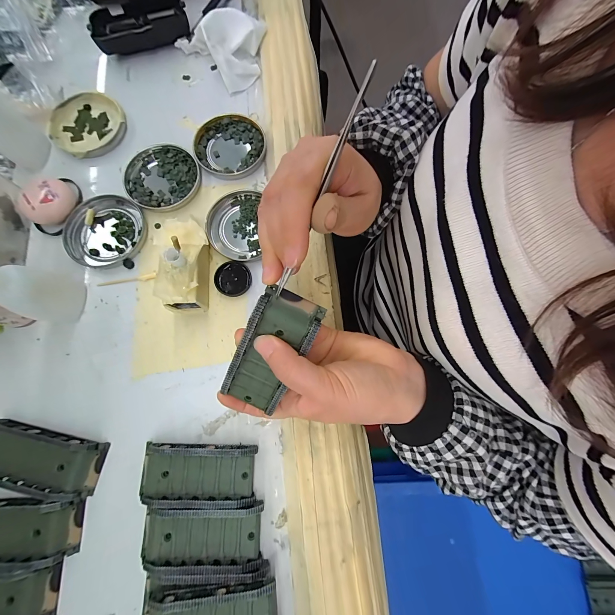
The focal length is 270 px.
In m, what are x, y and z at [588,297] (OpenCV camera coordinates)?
(0.127, -0.004, 0.121)

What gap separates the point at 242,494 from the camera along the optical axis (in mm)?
222

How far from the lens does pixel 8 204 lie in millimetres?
266

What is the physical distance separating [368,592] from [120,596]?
19.8 cm

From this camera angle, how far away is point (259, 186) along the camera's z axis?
0.980ft

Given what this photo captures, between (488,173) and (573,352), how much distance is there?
11.3 centimetres

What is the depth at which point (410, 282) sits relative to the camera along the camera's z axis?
0.230 meters

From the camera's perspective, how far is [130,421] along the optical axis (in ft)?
0.804

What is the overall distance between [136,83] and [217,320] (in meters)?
0.313

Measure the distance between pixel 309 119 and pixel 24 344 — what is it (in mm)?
380

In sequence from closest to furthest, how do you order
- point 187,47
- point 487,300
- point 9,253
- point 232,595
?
point 487,300, point 232,595, point 9,253, point 187,47

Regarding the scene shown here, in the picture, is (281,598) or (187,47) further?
(187,47)

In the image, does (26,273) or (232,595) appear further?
(26,273)

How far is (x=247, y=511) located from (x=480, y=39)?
0.396 m

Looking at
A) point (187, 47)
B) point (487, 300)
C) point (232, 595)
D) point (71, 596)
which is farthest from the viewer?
point (187, 47)

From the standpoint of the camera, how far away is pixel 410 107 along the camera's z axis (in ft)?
0.903

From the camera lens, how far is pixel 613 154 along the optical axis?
12.1 cm

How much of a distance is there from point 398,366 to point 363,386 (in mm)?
36

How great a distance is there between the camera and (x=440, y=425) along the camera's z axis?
0.190 m

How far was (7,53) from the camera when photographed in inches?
12.21

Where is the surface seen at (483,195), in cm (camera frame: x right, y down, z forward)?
(11.2, -7.2, 17.1)

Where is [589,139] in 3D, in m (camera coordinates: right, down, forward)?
(0.136, -0.081, 0.130)
